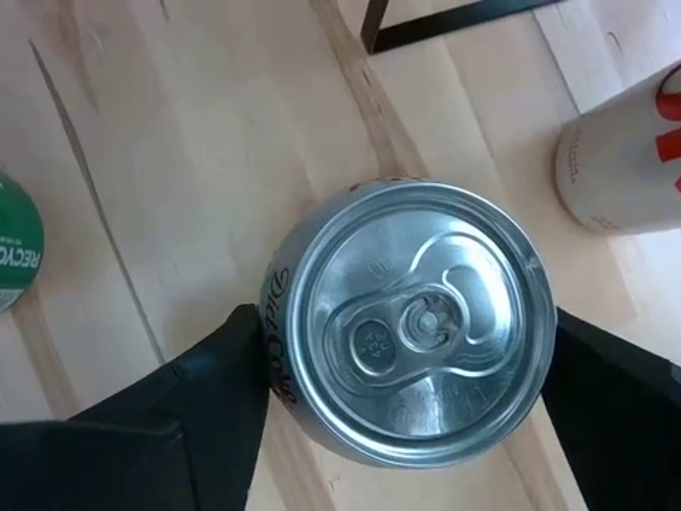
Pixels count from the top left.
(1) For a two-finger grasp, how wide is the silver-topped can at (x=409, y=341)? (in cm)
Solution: about 5.8 centimetres
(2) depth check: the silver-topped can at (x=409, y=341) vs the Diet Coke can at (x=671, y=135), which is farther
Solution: the Diet Coke can
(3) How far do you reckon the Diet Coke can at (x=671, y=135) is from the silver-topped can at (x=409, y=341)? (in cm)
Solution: about 13.0 centimetres
